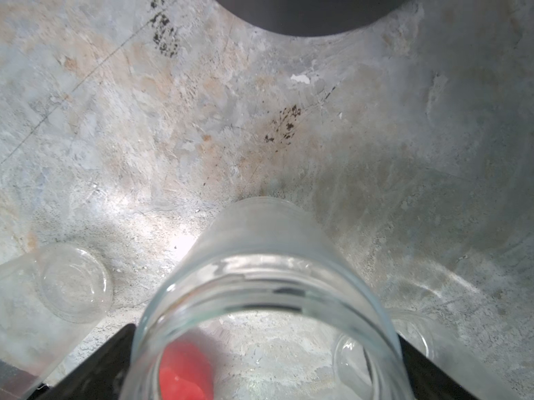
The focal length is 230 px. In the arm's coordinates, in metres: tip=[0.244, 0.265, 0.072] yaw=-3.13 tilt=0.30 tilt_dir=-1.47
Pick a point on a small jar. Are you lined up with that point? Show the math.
Small jar: at (71, 282)
Where the gripper would land: (253, 263)
Gap right in the image ≈ -0.136 m
Gap up in the image ≈ -0.016 m
Image right, in the arm's axes = (cos(yaw), sin(yaw)) = (cos(-3.13), sin(-3.13)) = (-1.000, -0.012)
Image up, in the arm's axes = (-sin(yaw), cos(yaw)) = (0.012, -1.000)
Move = gap right × image right + gap up × image up = -0.136 × (-1.000, -0.012) + (-0.016) × (0.012, -1.000) = (0.136, 0.018) m
Goal = tip + move = (0.244, 0.265) + (0.136, 0.018) = (0.380, 0.283) m
Distance to move = √(0.136² + 0.018²) = 0.137 m
Lined up (within 0.02 m)? 0.137 ≥ 0.02, so no
